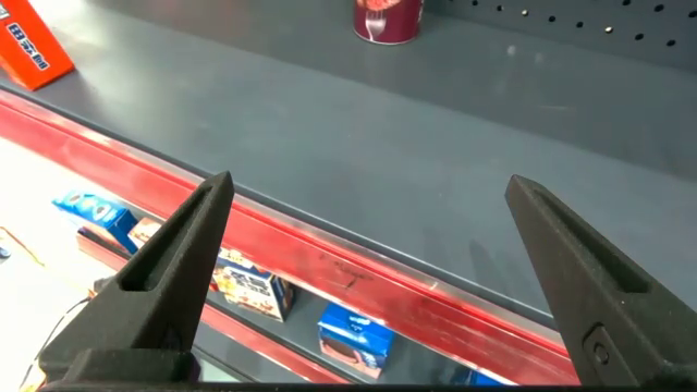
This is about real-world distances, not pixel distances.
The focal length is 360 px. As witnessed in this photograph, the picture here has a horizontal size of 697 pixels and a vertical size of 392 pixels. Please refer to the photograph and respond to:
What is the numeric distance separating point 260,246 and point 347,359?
1.107 feet

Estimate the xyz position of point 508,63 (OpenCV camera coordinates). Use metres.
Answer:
(0.144, -0.118, 0.316)

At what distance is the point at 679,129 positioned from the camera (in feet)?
0.869

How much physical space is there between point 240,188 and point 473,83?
210mm

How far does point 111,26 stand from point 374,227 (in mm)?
358

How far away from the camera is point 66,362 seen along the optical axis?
61 mm

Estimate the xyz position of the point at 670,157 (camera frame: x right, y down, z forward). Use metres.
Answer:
(0.228, -0.027, 0.248)

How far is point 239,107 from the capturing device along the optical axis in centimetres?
28.8

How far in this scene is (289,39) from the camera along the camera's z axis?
35.0 centimetres

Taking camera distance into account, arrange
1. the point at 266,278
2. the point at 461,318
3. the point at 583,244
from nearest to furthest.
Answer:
the point at 583,244, the point at 461,318, the point at 266,278

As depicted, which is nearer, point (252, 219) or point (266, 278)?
point (252, 219)

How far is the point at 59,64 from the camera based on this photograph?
301 millimetres

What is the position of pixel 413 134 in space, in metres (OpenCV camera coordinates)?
(0.050, -0.045, 0.266)

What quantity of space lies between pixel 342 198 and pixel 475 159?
0.099 meters

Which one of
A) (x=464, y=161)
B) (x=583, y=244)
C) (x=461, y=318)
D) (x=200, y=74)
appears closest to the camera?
(x=583, y=244)

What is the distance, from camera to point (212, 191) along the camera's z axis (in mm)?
107

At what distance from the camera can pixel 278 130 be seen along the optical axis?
0.888ft

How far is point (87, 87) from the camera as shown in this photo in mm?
306

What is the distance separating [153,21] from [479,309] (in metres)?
0.413

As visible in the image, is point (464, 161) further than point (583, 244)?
Yes

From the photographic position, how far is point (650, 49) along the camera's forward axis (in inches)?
13.56
